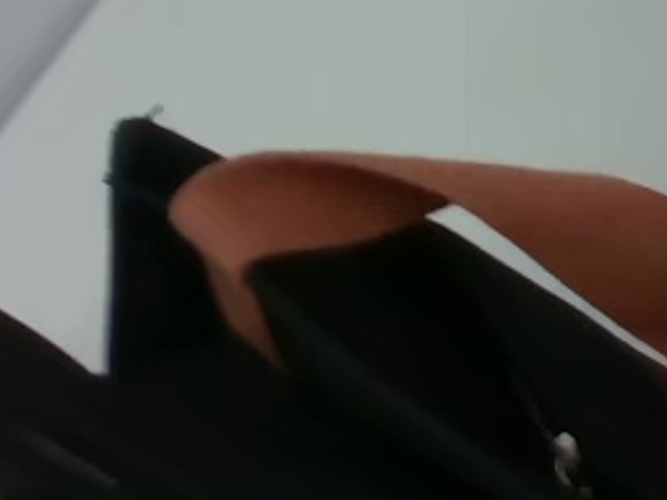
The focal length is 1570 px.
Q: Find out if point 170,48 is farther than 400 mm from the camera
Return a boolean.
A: true
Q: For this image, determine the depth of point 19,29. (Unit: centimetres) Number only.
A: 79.1
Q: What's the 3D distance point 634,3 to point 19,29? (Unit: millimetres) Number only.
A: 349
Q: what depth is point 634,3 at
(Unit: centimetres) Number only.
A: 56.4
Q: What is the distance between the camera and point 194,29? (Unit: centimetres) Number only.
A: 74.8
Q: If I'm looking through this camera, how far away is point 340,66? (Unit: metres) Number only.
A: 0.658
